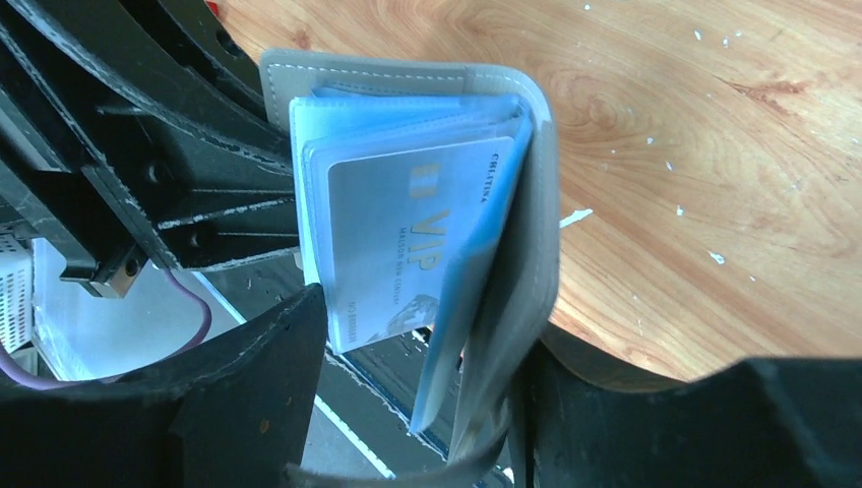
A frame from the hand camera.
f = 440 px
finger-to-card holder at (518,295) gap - 2in.
